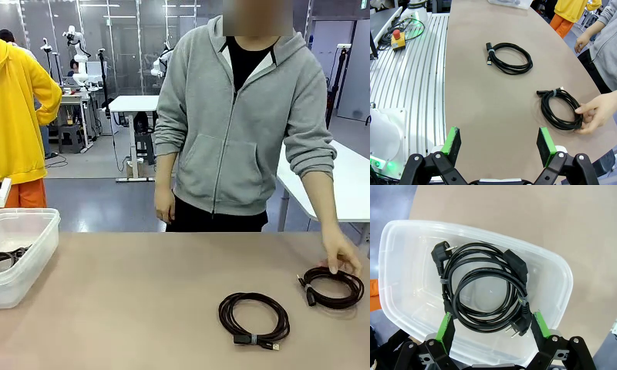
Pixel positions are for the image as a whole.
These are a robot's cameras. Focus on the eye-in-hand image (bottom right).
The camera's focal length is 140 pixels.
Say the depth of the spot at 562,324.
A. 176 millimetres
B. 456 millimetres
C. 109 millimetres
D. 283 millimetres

D.

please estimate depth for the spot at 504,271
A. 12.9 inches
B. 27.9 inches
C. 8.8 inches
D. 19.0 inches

C.

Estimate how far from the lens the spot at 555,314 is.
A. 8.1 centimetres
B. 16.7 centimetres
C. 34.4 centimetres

B.

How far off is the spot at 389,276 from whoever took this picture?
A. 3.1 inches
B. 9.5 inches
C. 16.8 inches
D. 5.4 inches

B.

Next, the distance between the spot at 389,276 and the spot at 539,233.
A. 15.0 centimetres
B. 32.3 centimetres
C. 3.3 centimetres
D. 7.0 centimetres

B.

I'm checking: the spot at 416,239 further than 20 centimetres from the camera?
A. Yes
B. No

A.

